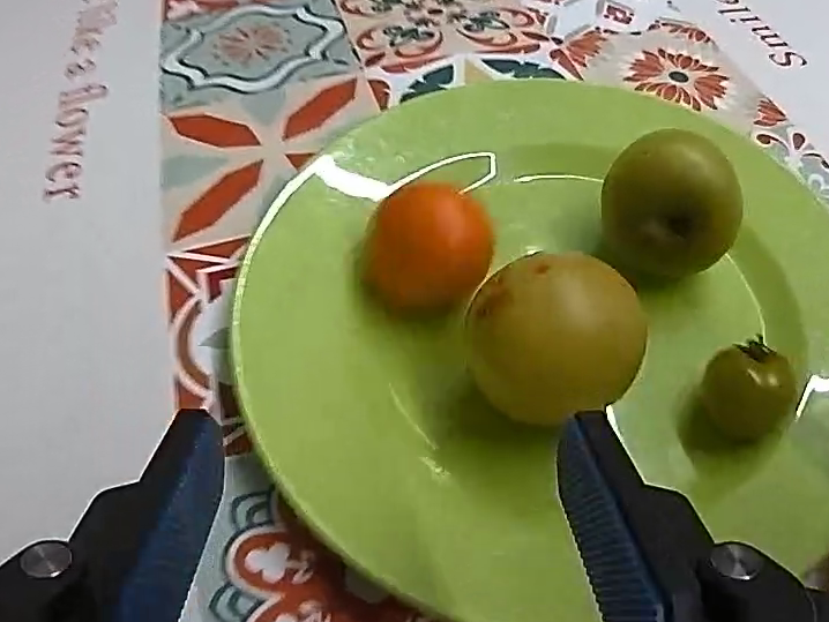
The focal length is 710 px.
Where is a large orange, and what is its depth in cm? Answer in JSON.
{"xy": [433, 238], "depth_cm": 22.1}
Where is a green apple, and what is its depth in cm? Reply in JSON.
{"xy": [671, 186], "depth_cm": 21.2}
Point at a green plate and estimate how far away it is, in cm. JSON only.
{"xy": [370, 420], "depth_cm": 20.1}
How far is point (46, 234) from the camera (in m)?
0.27
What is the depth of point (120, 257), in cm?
26.4
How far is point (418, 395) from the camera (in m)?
0.21
